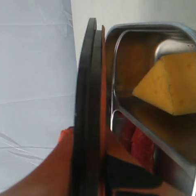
front-most of the yellow cheese at (x=174, y=86), the point at (x=55, y=164) ... The point at (x=55, y=164).
distance to the point at (x=40, y=95) minus distance to the point at (x=117, y=143) ... 56 centimeters.
camera proximity the point at (x=67, y=118) vs the point at (x=96, y=108) ... The point at (x=96, y=108).
